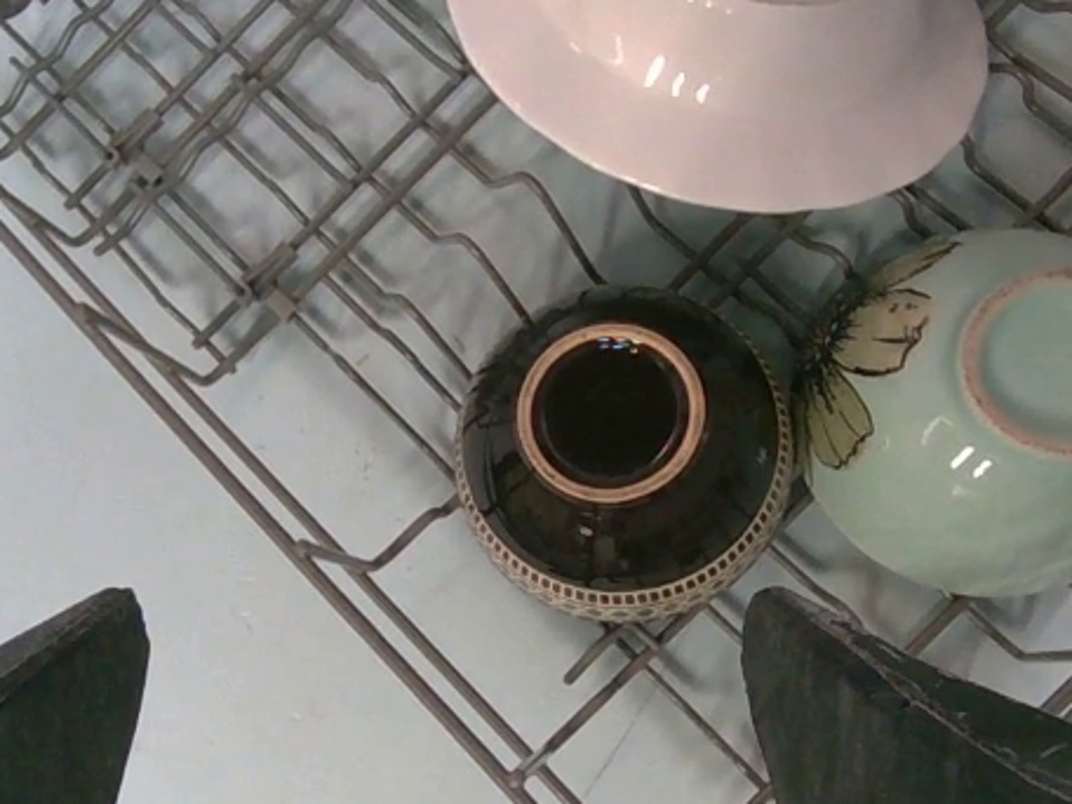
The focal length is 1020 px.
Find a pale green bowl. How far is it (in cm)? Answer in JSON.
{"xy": [1002, 405], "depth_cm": 27.1}
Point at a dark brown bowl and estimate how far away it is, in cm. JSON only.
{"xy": [621, 452], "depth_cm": 29.1}
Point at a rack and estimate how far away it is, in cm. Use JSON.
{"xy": [215, 229], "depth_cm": 40.2}
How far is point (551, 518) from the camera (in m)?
0.303
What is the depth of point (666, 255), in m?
0.365
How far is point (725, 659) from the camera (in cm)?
34.2
